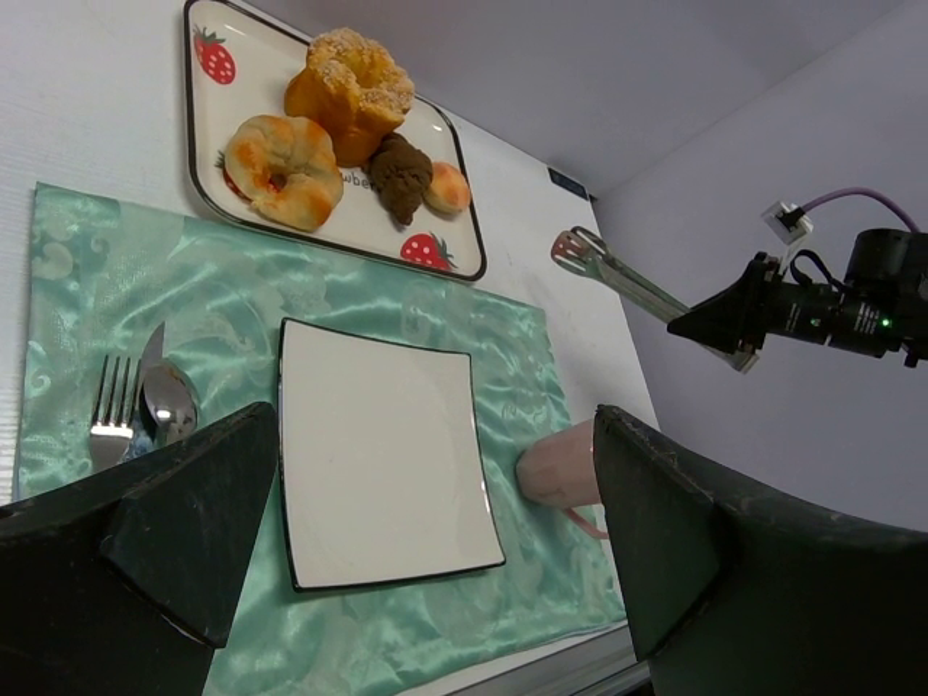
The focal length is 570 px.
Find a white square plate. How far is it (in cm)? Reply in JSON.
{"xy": [382, 470], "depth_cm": 48.8}
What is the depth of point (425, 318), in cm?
60.3
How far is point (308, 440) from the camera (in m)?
0.453
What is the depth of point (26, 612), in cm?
6.2
